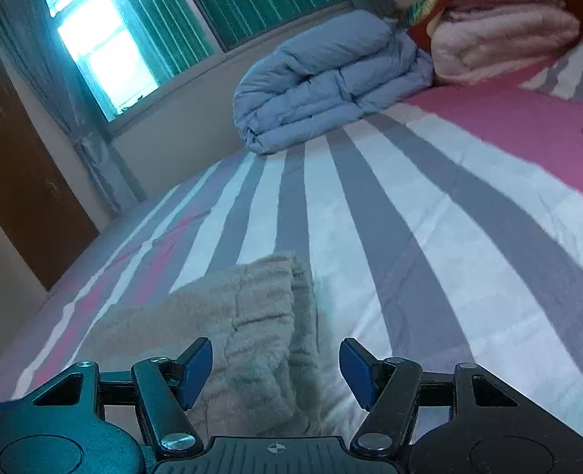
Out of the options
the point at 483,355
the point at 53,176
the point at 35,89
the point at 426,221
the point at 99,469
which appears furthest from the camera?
the point at 53,176

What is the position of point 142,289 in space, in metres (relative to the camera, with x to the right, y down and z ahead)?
(-0.247, 0.085, 0.518)

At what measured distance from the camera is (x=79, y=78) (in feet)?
5.146

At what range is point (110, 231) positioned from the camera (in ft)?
4.203

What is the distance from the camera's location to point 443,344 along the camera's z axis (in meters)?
0.191

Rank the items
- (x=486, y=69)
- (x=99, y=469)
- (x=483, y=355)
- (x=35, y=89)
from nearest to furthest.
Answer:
(x=99, y=469)
(x=483, y=355)
(x=486, y=69)
(x=35, y=89)

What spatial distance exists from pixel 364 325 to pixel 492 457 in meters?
0.199

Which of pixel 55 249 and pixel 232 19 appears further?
pixel 55 249

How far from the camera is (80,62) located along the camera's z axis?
159.0cm

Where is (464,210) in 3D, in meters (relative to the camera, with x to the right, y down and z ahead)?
(0.168, -0.028, 0.297)

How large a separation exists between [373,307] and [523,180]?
0.217m

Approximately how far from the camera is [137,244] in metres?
0.801

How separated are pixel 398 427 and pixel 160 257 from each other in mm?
619

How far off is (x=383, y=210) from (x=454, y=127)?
0.833ft

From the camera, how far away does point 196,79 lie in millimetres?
1634

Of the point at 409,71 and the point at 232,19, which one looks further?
the point at 232,19

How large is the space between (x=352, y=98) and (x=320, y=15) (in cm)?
106.6

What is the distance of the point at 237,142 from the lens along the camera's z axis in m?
1.756

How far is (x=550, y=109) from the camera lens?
1.300 feet

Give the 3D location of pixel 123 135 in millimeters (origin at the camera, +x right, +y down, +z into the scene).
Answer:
(-971, -614, 1742)

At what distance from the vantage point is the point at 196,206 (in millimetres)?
798

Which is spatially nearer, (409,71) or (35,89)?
(409,71)

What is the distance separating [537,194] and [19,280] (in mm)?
3017
